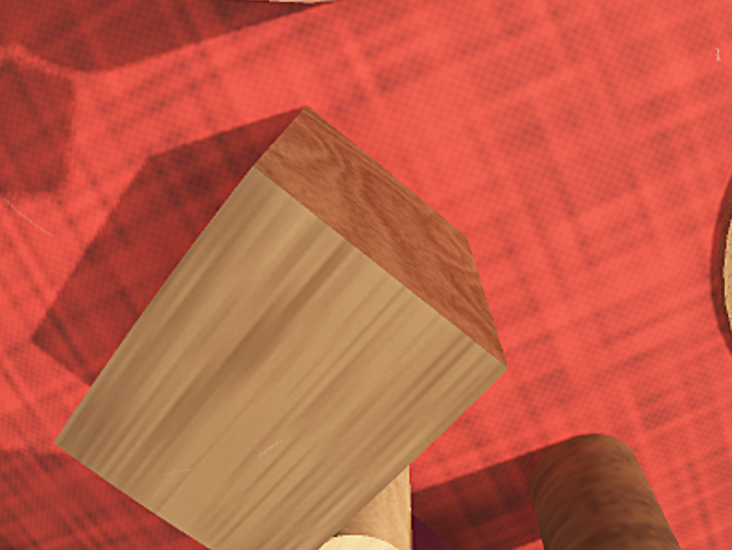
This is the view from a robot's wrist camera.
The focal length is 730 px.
Operator: Tell me the distance between the camera and the surface at (58, 274).
[a] 0.169 m
[b] 0.513 m
[c] 0.294 m
[d] 0.097 m
Robot: a
Operator: what depth is the block @ (292, 357) at
[a] 0.065 m
[b] 0.104 m
Robot: b
Operator: How far off is the surface at (502, 462) from whoever took this picture?
[a] 0.539 m
[b] 0.314 m
[c] 0.183 m
[d] 0.107 m
Robot: c
Operator: Estimate how far from the lens the surface at (450, 285) is.
[a] 0.068 m
[b] 0.117 m
Robot: b
